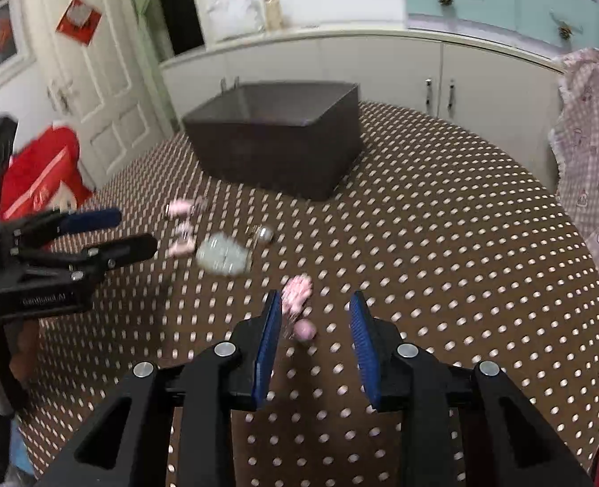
For this image, determine the depth of the spot at x=264, y=434.
a. 21.1cm
b. 10.8cm
b.
distance camera the spot at x=127, y=87
a. 148.3cm
b. 306.2cm
a.
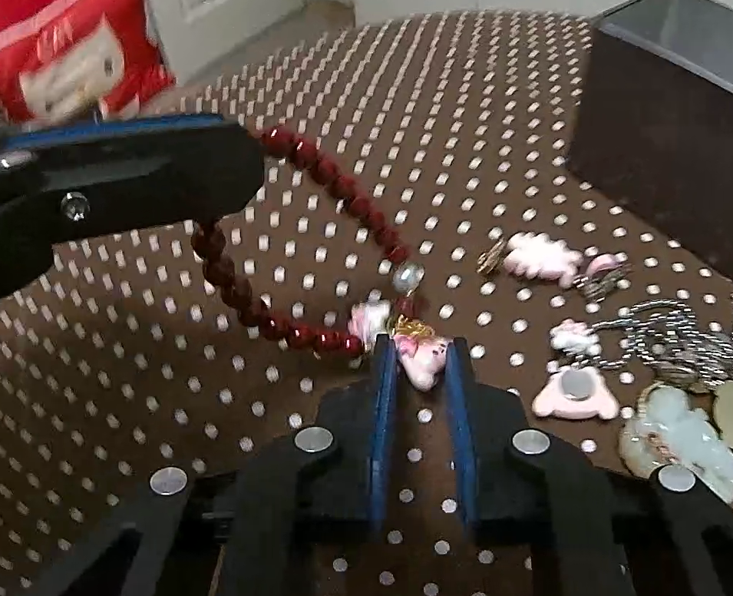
For this image, determine the depth of the spot at x=36, y=226.
a. 8.7cm
b. 5.9cm
c. 18.8cm
d. 12.8cm
b.
distance camera the spot at x=155, y=419
a. 13.5cm
b. 28.2cm
c. 6.5cm
a.
